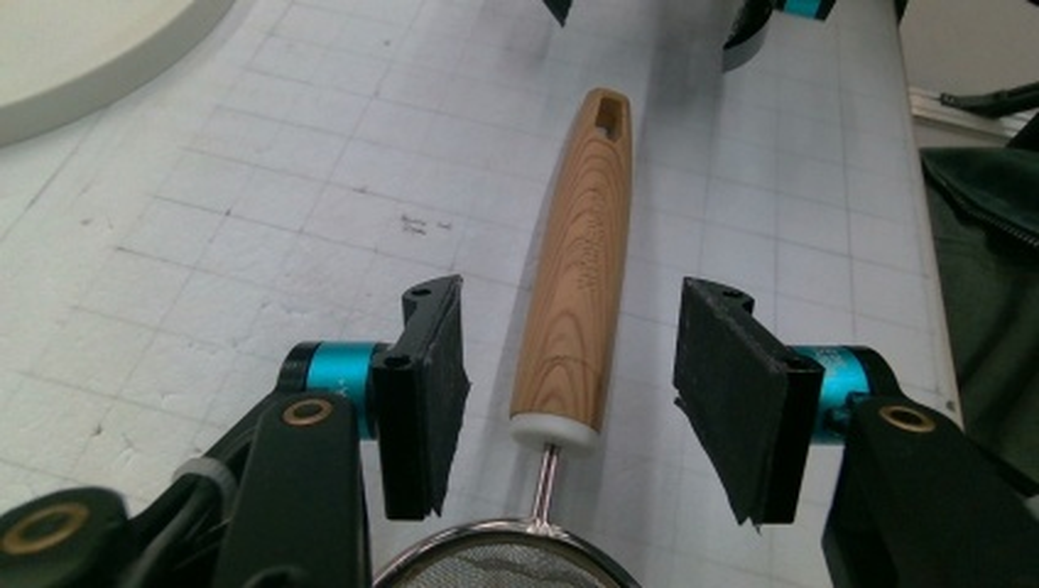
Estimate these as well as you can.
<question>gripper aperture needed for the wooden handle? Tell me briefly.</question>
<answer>Something like 21mm.</answer>
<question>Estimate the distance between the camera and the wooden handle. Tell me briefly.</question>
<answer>Around 127mm.</answer>
